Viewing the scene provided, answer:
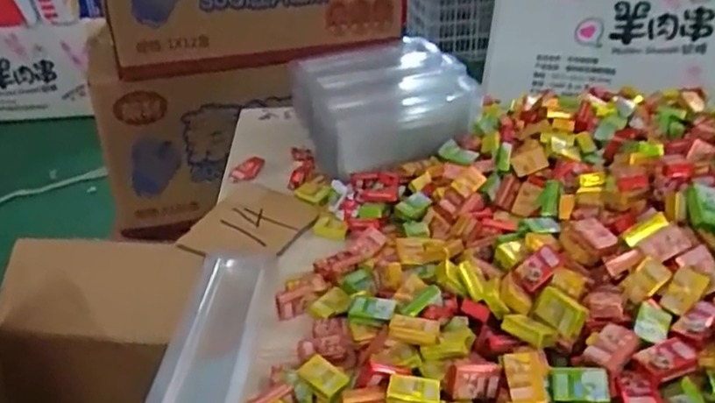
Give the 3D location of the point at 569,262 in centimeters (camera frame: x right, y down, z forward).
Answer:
(12.1, 3.5, 38.5)

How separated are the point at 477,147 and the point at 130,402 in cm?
73.4

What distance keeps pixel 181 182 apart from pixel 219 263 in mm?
675

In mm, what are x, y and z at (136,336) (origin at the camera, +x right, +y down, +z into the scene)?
(-303, 185, 924)

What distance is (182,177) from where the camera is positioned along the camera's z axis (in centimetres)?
110.4

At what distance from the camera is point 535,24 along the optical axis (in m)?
0.928

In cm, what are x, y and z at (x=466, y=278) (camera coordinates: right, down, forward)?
(6.5, 4.6, 40.4)

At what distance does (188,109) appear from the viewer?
101.7 cm

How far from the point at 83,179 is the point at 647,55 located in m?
1.531

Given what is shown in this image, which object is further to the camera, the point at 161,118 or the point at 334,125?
the point at 161,118

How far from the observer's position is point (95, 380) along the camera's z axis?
0.999 m

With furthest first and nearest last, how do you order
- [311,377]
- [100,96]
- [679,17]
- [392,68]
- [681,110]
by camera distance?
[100,96] > [679,17] > [392,68] > [681,110] > [311,377]

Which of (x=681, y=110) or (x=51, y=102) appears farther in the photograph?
(x=51, y=102)

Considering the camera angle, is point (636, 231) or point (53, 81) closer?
point (636, 231)

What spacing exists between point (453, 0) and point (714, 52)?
1.205 m

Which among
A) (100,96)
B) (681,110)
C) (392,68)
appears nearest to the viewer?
(681,110)

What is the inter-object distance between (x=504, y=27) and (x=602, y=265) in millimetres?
620

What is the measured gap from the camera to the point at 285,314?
435mm

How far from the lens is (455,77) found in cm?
56.1

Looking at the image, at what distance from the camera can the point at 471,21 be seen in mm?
2011

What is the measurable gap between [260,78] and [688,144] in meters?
0.637

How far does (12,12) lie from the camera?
205.6 cm

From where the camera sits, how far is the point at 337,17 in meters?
1.025
